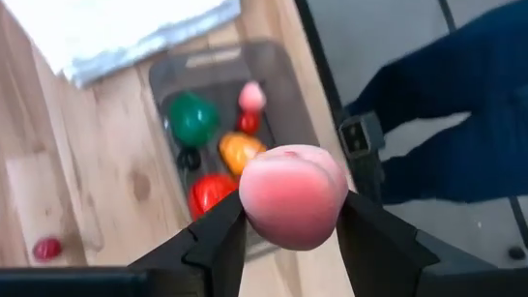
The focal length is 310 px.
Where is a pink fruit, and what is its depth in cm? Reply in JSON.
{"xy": [292, 190], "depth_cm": 8.3}
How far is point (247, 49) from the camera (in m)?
0.320
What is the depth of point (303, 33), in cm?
43.0
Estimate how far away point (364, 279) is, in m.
0.083
